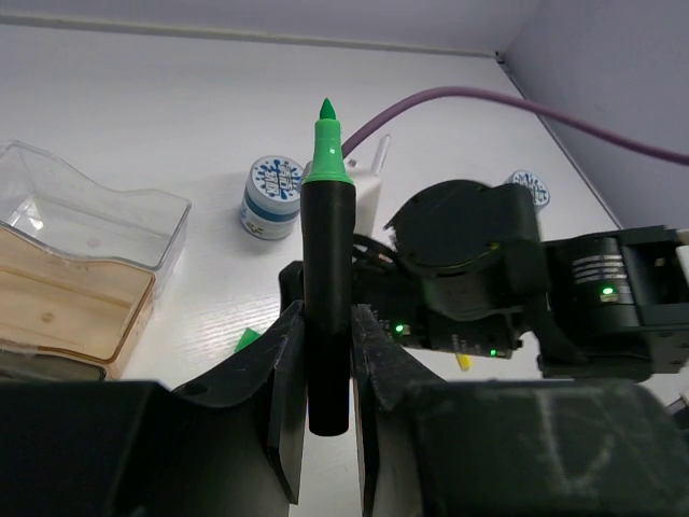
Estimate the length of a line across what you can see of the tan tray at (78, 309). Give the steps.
Physical size ≈ 8.1 cm
Edge pixels: (51, 355), (78, 258)
Apparent size = √((78 - 51)² + (355 - 258)²) = 101 px
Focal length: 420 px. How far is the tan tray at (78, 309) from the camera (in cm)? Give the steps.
Depth = focal length × physical size / apparent size = 420 × 8.1 / 101 = 33.7 cm
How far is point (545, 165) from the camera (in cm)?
74.1
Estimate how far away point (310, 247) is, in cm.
12.0
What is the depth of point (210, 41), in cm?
60.3
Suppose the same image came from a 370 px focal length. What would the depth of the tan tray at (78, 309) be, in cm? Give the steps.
Depth = focal length × physical size / apparent size = 370 × 8.1 / 101 = 29.7 cm
